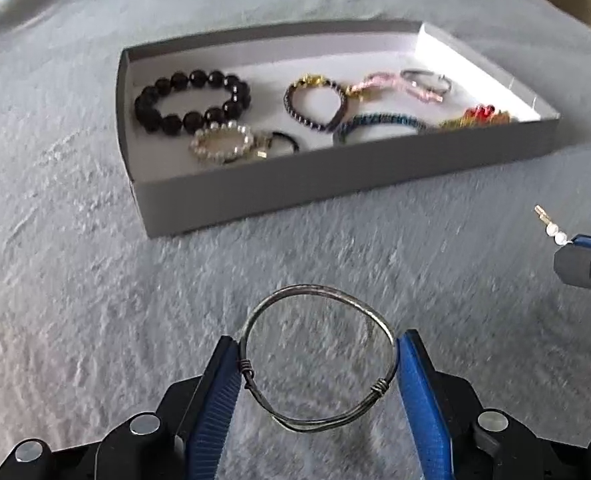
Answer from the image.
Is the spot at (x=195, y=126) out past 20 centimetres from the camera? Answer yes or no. yes
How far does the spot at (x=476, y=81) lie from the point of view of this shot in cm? 32.7 centimetres
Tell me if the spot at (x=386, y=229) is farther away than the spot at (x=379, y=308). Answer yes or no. yes
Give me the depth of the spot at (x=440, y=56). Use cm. 36.0 centimetres
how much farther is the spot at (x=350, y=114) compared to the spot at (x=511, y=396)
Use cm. 13.9 centimetres
